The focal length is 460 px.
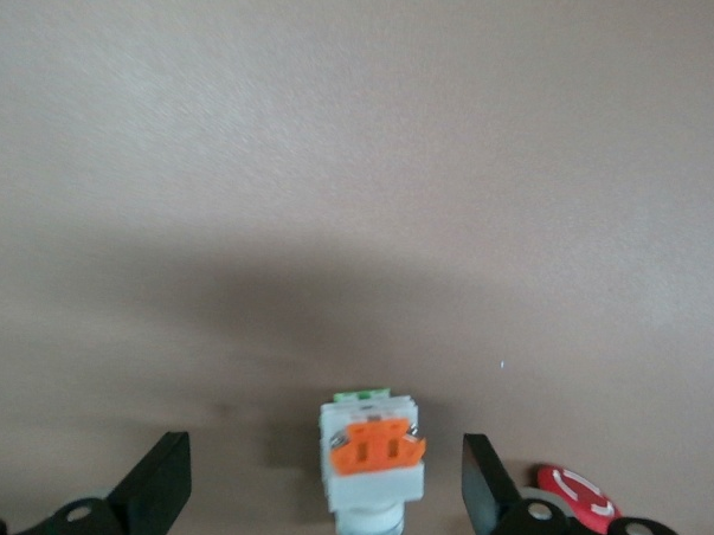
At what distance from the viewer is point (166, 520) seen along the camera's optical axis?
13.1cm

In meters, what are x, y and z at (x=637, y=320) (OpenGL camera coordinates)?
(0.134, -0.025, -0.218)

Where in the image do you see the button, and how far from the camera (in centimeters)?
(374, 461), 17.2 centimeters

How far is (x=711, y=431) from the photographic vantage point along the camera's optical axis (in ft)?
0.780

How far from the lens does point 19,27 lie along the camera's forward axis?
15.1 centimetres

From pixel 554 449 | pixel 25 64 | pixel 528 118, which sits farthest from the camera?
pixel 554 449

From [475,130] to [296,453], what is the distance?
154 millimetres

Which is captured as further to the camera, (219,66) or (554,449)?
(554,449)

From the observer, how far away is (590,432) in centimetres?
22.2

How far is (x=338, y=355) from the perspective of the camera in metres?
0.190

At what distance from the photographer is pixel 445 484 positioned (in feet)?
0.688

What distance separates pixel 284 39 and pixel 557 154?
0.398 ft

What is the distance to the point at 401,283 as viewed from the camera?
19.1cm

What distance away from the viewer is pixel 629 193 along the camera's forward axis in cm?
20.7

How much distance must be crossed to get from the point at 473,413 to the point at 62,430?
0.168 m

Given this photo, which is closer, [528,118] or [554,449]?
[528,118]

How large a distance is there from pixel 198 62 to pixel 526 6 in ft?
0.429

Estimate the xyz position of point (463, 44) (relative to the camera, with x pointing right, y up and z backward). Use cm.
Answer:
(4.2, 8.8, -18.1)
